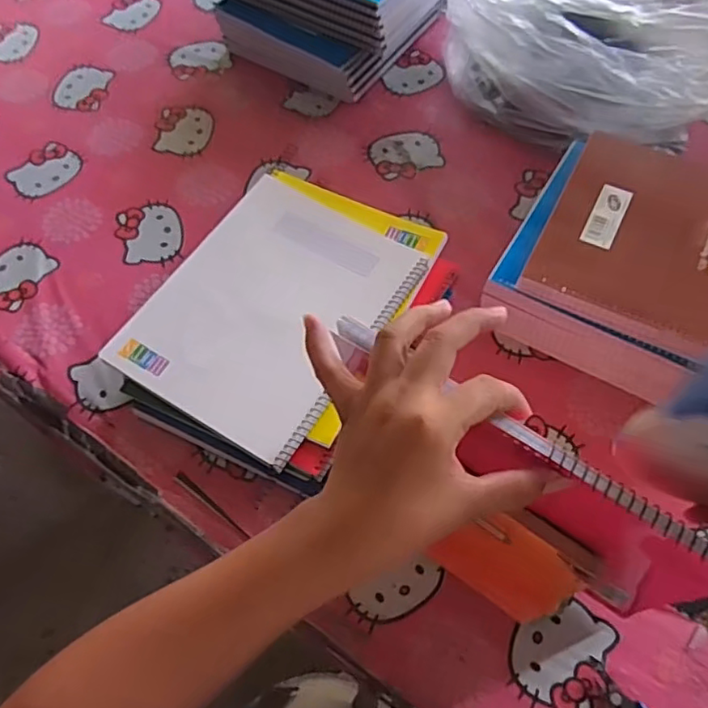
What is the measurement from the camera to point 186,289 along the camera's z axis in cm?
55.9

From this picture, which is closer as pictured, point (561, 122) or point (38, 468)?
point (561, 122)

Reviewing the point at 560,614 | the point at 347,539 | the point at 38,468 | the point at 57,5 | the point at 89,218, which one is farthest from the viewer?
the point at 38,468

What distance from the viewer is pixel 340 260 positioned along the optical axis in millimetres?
574

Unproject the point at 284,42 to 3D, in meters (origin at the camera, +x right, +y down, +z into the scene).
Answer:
(-0.085, -0.386, 0.752)

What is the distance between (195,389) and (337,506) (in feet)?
0.890

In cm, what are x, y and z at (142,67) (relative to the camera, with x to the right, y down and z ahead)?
(-27.8, -37.9, 81.2)

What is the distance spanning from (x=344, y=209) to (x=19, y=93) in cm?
49.9

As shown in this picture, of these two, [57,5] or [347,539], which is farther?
[57,5]

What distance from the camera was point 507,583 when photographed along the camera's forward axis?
45.5 centimetres

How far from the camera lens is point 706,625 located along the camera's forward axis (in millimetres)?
433

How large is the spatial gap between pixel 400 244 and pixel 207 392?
23.5cm

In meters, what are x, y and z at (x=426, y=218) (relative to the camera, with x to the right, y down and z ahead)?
(0.080, -0.146, 0.643)

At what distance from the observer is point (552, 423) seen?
1.719 feet

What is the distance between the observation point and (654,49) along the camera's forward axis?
0.618m

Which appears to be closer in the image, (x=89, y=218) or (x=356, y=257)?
(x=356, y=257)

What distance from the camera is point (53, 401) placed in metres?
0.573

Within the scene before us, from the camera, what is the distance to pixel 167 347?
54.3cm

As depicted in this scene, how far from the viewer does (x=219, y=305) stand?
1.789ft

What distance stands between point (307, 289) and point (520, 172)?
29.6 cm

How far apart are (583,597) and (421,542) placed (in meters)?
0.255

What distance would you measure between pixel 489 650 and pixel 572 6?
600 millimetres

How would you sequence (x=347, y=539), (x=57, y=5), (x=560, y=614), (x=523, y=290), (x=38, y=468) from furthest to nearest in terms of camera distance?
(x=38, y=468) > (x=57, y=5) > (x=523, y=290) > (x=560, y=614) > (x=347, y=539)
